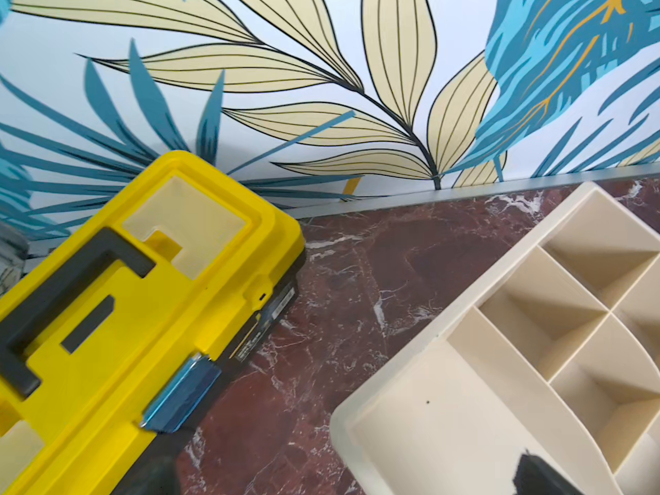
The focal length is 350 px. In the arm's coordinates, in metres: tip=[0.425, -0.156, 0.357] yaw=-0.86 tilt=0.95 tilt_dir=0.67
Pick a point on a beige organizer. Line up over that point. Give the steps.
Beige organizer: pixel (585, 362)
Spot straight below the gripper: (328, 470)
Gap right in the picture ≈ 0.152 m
Gap up in the picture ≈ 0.052 m
Picture right, in the arm's axes = (cos(yaw), sin(yaw)) = (cos(-0.86), sin(-0.86)) = (0.652, -0.758)
Picture up, in the arm's axes = (-sin(yaw), cos(yaw)) = (0.758, 0.652)
Move = gap right × picture right + gap up × picture up = 0.152 × (0.652, -0.758) + 0.052 × (0.758, 0.652) = (0.139, -0.081) m
New position = tip + move = (0.425, -0.156) + (0.139, -0.081) = (0.564, -0.237) m
Length of the move = √(0.139² + (-0.081)²) = 0.161 m
Lined up already (within 0.02 m)? 0.161 ≥ 0.02, so no
